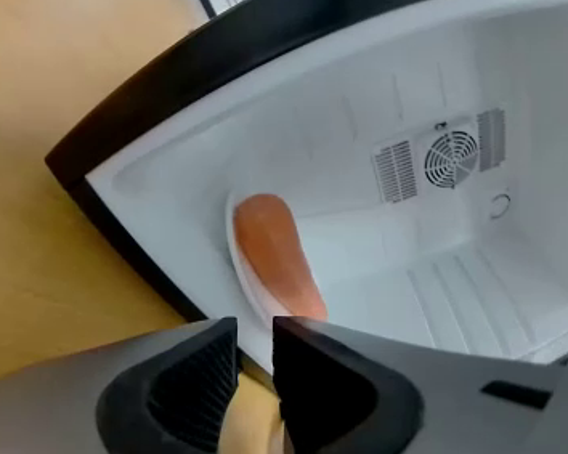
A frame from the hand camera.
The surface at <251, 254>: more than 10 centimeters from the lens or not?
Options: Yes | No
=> Yes
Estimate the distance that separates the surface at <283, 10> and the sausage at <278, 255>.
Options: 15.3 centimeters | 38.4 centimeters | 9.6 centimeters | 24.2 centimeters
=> 15.3 centimeters
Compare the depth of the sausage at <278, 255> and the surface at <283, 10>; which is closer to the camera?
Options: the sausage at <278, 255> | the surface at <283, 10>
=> the surface at <283, 10>
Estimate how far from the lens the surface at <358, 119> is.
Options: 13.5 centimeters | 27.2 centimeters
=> 27.2 centimeters
